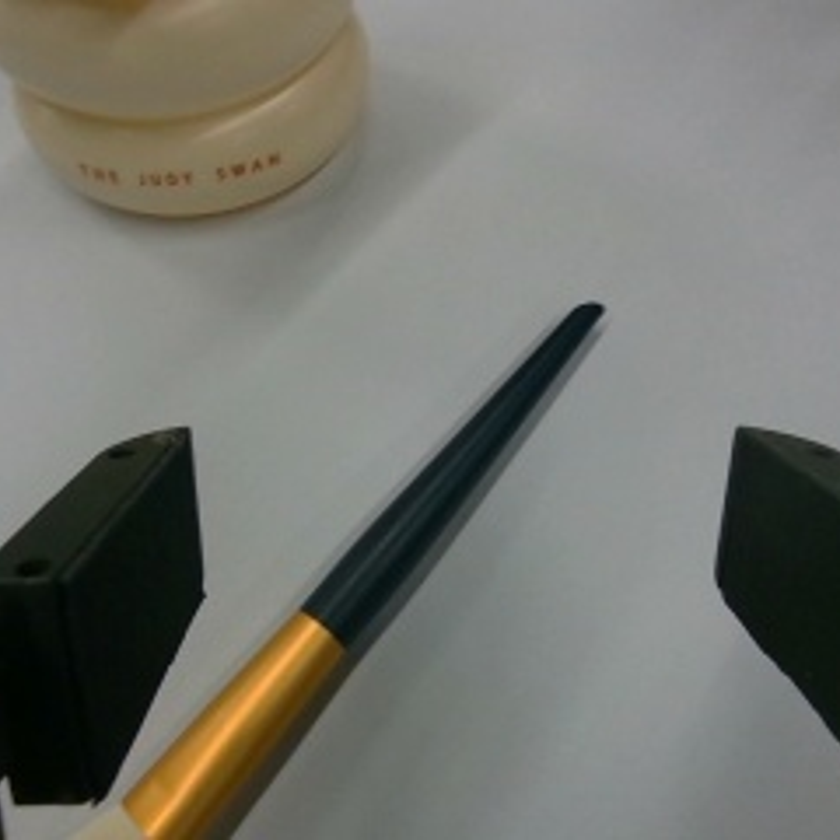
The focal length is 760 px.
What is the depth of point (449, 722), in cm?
14.5
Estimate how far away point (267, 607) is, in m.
0.157
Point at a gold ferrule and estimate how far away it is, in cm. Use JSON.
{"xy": [176, 803], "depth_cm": 12.9}
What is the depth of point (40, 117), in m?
0.198
